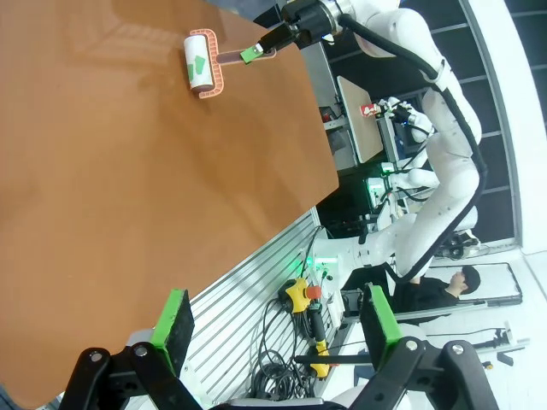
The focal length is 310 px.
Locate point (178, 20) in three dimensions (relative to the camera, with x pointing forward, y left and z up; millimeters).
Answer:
(517, 189, 377)

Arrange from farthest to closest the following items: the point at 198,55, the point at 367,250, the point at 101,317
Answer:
the point at 367,250 > the point at 198,55 > the point at 101,317

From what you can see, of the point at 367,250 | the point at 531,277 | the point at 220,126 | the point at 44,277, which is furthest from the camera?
the point at 531,277

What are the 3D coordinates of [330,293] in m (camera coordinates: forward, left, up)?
(1.078, -0.206, -0.302)

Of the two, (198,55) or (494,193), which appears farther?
(494,193)

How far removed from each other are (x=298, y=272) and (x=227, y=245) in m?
0.473

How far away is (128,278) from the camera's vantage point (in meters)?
0.358

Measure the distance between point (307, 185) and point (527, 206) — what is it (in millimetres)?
3210

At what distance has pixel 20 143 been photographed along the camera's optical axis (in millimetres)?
251

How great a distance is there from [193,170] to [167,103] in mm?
121

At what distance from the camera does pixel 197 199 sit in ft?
1.647

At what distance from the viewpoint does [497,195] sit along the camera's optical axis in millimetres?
2930

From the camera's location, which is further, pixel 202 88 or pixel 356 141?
pixel 356 141

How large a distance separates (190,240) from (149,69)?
28.7 centimetres

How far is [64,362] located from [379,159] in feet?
8.825

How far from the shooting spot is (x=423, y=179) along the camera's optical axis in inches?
70.99

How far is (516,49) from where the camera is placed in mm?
2148

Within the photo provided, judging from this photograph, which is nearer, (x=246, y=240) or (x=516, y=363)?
(x=246, y=240)

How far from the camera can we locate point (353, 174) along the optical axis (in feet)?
6.946

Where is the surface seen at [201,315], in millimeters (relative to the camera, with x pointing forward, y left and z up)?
(576, 142, -209)

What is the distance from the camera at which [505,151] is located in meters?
2.714

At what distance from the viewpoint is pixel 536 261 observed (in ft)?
8.249

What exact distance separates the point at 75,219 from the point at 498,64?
355.7 cm
